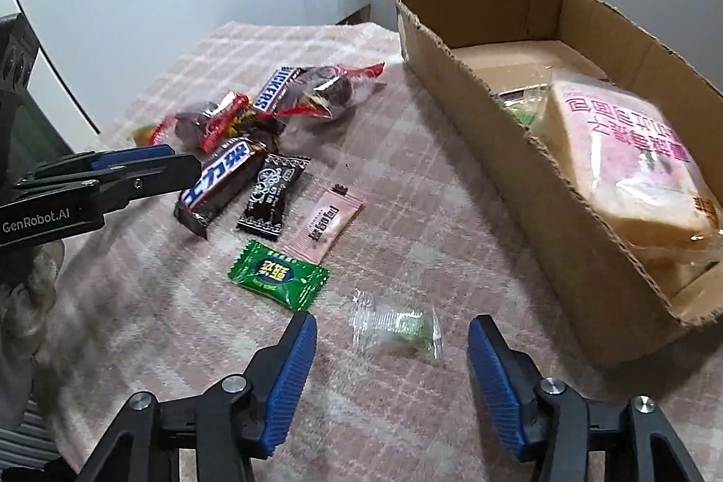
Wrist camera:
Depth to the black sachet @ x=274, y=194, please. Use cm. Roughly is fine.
~17 cm
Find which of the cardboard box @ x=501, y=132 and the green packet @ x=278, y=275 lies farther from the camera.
The green packet
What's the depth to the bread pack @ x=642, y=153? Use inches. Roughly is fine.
~5 in
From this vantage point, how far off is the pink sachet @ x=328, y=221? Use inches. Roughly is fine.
~6 in
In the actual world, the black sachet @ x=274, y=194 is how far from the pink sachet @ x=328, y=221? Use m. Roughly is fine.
~0.04 m
